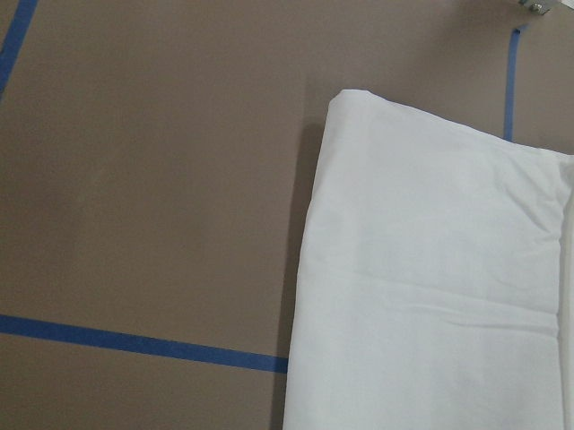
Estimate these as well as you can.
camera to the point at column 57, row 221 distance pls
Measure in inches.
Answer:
10.0 in
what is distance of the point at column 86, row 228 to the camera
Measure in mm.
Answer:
258 mm
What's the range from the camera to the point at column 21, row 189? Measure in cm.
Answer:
25.1 cm
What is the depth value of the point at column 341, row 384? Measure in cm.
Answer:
28.7 cm
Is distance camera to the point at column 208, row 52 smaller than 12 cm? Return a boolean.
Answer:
false
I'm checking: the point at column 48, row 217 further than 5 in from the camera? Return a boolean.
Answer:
true
